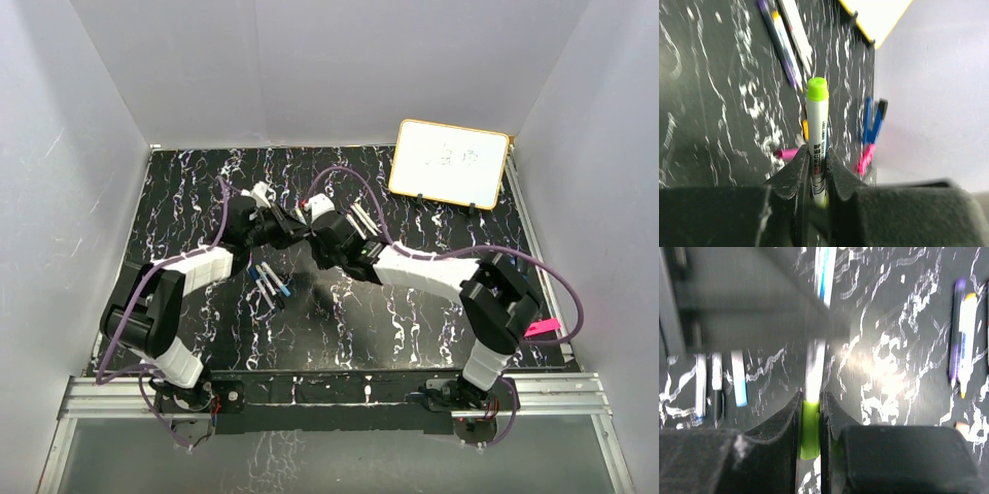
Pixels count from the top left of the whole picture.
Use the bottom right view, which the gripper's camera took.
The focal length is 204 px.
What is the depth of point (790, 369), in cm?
24.2
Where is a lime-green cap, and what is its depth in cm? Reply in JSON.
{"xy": [809, 429], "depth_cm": 12.1}
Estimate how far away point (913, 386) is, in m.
0.234
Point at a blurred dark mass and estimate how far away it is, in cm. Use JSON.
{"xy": [736, 303], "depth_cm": 8.3}
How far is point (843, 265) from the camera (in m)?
0.239
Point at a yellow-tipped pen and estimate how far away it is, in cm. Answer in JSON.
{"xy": [967, 344], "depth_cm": 22.1}
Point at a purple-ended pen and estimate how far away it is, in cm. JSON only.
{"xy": [956, 334], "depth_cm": 22.4}
